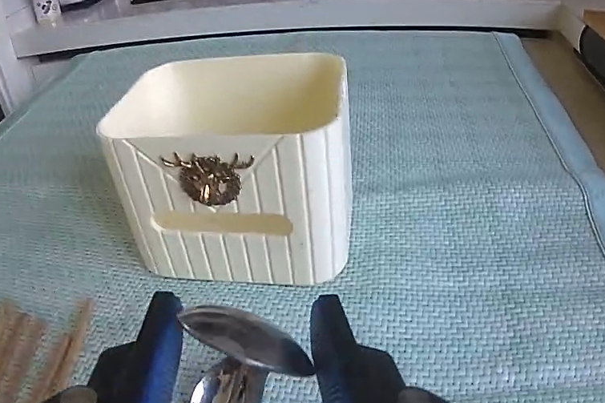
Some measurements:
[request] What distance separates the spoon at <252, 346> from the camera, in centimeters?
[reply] The spoon at <252, 346> sits about 13.4 cm away.
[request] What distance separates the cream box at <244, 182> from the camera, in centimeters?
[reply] The cream box at <244, 182> sits about 29.5 cm away.
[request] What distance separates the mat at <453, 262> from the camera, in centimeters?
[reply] The mat at <453, 262> sits about 33.5 cm away.
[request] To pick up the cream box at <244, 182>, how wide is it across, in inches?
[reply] Probably around 6.0 in.
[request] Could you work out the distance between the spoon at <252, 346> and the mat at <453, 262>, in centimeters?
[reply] Estimated: 25.2 cm.
